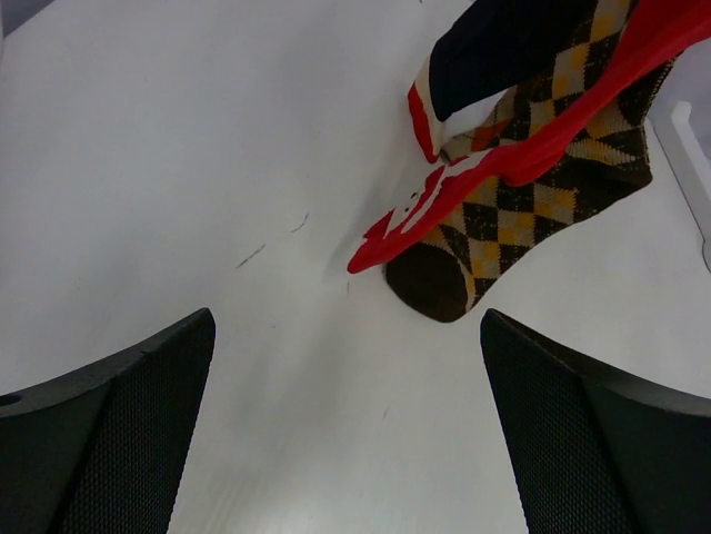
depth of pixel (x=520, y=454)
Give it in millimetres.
117

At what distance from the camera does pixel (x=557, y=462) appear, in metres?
0.096

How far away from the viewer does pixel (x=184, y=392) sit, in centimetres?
12.2

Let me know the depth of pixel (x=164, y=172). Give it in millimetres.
272

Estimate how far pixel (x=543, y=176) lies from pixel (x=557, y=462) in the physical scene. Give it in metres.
0.198

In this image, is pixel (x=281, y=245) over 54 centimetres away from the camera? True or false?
False.

